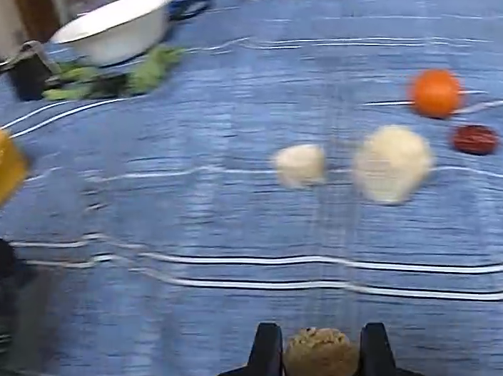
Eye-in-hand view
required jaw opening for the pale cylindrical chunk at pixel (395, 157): 3.7 centimetres.
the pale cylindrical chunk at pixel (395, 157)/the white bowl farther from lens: The white bowl.
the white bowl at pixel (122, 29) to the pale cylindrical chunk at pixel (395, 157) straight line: 35.6 centimetres.
